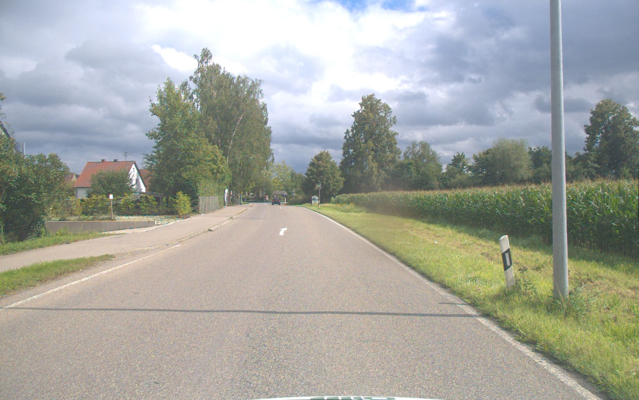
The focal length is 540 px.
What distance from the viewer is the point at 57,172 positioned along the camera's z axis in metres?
21.5

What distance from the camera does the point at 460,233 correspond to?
2378cm

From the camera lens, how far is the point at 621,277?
10796 mm

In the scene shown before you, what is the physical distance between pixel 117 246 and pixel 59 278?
24.2 ft

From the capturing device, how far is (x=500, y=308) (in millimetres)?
7204

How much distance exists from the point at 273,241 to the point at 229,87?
55.0 metres

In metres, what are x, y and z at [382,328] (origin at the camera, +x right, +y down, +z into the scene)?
(0.67, 1.48, 6.31)

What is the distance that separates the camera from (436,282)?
10.0 m

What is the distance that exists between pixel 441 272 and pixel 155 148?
33.5 metres

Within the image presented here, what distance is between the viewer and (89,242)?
61.7 ft

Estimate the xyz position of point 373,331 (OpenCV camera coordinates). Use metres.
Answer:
(0.56, 1.46, 6.14)

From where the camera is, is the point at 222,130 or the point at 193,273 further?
the point at 222,130

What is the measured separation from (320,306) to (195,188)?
32.3 metres

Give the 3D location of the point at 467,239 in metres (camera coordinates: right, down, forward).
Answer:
(5.56, 1.58, 20.96)

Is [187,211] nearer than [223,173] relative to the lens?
Yes

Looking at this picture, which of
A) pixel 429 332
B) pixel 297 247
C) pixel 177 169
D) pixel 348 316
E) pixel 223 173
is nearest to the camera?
pixel 429 332

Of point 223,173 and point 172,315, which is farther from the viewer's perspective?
point 223,173

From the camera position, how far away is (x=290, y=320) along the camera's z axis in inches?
272

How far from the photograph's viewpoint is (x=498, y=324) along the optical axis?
6.68 m

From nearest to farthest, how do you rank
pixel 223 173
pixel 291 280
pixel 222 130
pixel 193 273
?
pixel 291 280 < pixel 193 273 < pixel 223 173 < pixel 222 130

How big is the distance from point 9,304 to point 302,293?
13.9 feet

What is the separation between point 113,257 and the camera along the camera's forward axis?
47.4ft

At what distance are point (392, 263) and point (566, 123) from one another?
661 centimetres
